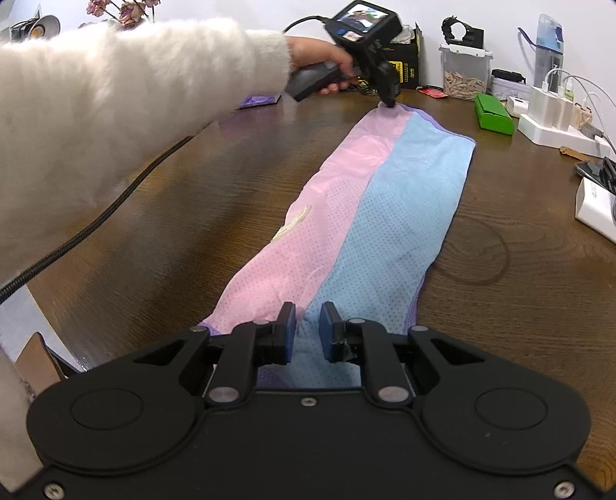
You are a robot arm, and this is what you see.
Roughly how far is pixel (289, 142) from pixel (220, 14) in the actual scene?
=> 696 millimeters
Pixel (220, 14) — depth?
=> 659 millimeters
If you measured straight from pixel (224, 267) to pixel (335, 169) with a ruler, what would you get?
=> 149 millimeters
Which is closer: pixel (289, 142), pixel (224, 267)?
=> Pixel (224, 267)
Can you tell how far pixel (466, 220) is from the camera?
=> 216 millimeters
